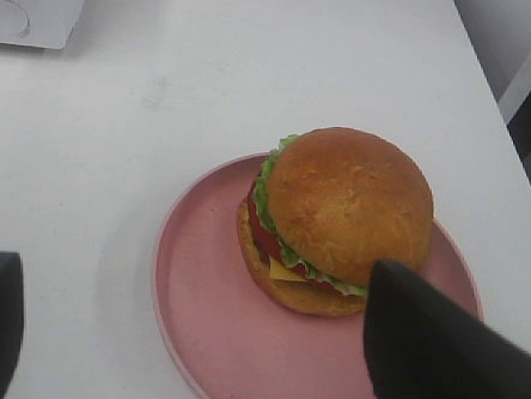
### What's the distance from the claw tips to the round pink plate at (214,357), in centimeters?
approx. 24.9 centimeters

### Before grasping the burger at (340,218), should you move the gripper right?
yes

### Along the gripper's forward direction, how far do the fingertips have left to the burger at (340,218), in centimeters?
approx. 18.7 centimeters

